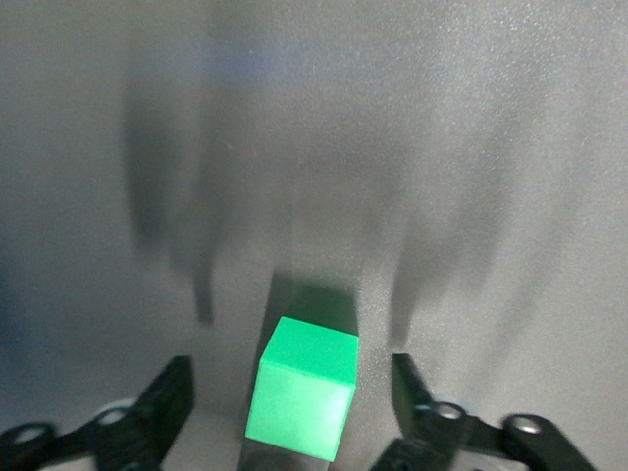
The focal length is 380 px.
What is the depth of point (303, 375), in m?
0.13
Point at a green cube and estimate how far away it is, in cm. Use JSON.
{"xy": [302, 386], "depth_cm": 12.8}
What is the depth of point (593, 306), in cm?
14.4
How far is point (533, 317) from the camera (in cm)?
14.9
